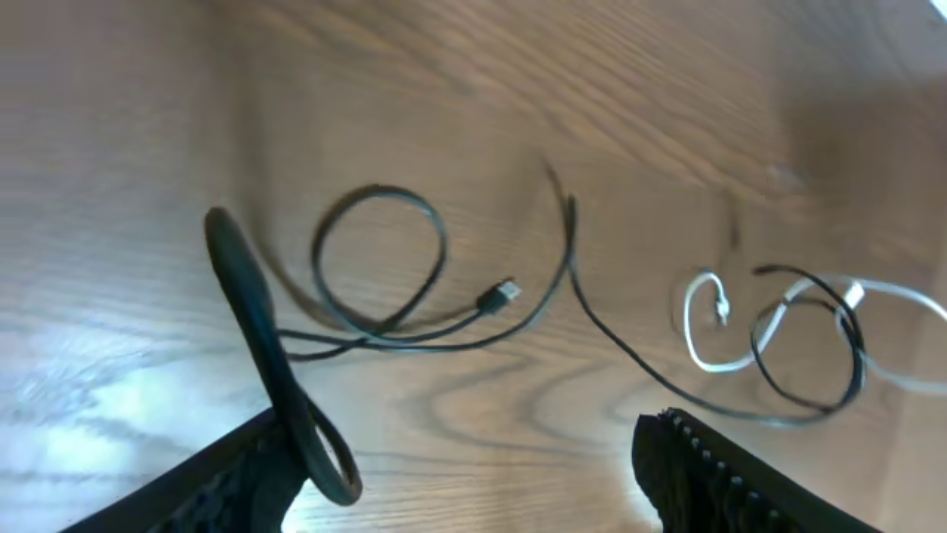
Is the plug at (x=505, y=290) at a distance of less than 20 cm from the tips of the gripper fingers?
no

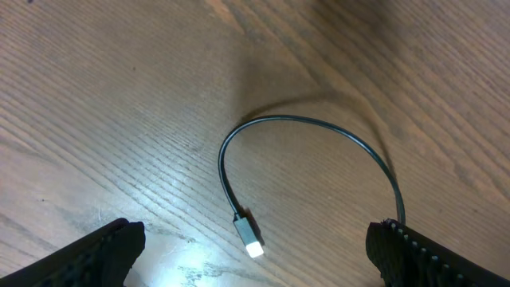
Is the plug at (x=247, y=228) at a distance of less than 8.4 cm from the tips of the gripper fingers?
no

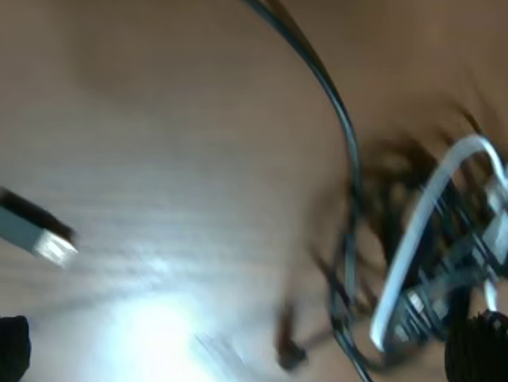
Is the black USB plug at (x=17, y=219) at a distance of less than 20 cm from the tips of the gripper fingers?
yes

